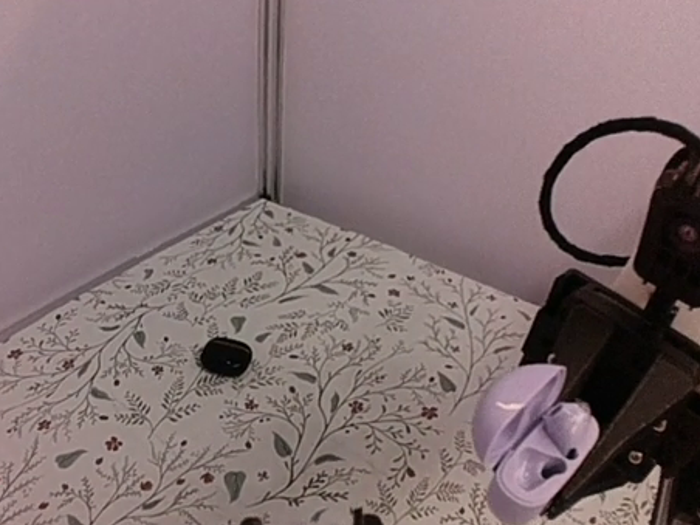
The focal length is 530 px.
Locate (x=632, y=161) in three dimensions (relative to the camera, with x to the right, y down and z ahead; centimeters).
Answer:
(36.3, -12.8, 60.6)

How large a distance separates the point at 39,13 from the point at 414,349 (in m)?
0.581

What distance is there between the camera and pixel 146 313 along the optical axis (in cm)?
61.4

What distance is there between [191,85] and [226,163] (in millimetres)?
161

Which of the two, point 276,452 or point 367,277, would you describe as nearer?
point 276,452

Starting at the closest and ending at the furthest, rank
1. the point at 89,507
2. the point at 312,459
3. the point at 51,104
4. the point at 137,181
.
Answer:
the point at 89,507, the point at 312,459, the point at 51,104, the point at 137,181

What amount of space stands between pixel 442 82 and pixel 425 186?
0.528 ft

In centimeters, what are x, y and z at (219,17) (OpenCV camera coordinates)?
(-18.9, -36.5, 71.1)

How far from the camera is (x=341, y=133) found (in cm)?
83.5

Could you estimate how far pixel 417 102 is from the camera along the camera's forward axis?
0.742 meters

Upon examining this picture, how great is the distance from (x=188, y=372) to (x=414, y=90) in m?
0.494

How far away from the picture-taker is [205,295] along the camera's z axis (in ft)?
2.148

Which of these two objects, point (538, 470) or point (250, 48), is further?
point (250, 48)

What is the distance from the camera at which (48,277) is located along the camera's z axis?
608 mm

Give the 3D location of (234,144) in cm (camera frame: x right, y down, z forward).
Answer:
(-18.8, -19.5, 84.2)

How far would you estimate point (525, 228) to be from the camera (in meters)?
0.728

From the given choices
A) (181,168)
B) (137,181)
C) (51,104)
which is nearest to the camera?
(51,104)

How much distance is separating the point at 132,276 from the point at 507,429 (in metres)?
0.628

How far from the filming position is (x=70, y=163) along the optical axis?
1.919 feet

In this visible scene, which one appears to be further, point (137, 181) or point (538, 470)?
point (137, 181)

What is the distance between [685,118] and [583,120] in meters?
0.135

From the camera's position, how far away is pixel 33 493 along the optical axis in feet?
1.250

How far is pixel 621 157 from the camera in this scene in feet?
2.006
